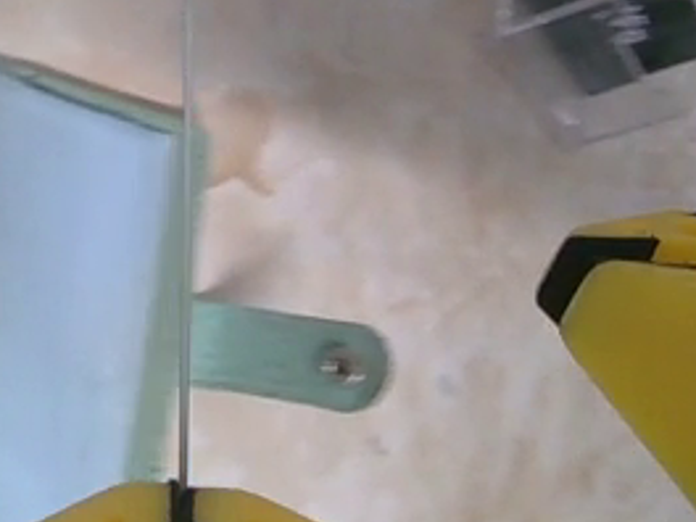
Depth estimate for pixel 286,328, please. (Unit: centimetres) 26.3 cm or so.
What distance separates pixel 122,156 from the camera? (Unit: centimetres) 21.9 cm from the camera.
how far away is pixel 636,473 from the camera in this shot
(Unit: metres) Maybe 0.604 m.
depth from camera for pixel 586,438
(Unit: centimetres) I'd estimate 52.9 cm.
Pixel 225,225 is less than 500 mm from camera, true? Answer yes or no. yes
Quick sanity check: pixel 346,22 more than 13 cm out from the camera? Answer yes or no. yes
